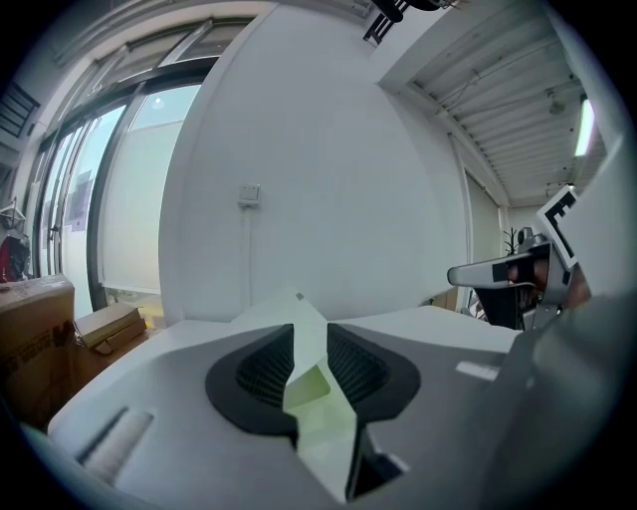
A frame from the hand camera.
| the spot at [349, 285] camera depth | 27.1 in |
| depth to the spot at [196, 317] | 19.1 in |
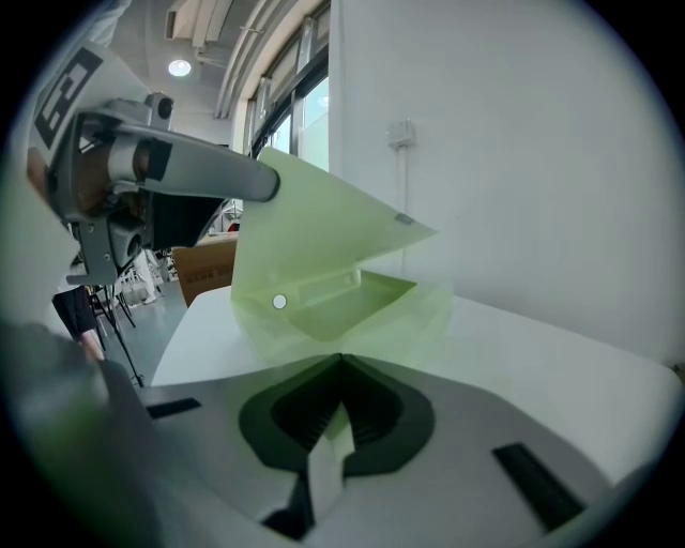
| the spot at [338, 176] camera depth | 25.7 in |
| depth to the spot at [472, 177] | 12.8 in |
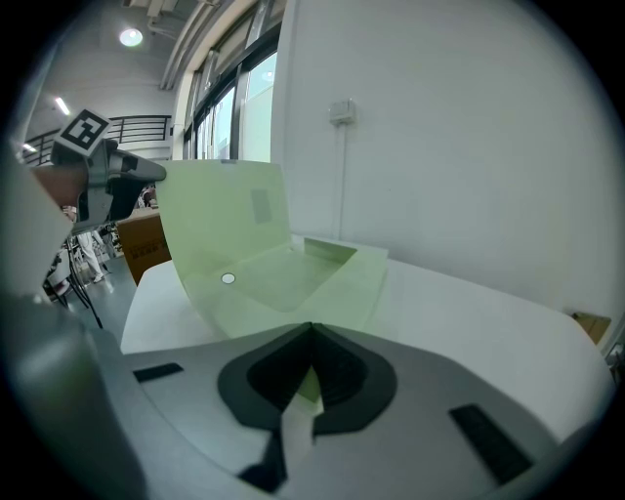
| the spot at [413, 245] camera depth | 16.6 in |
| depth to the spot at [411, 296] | 9.7 in |
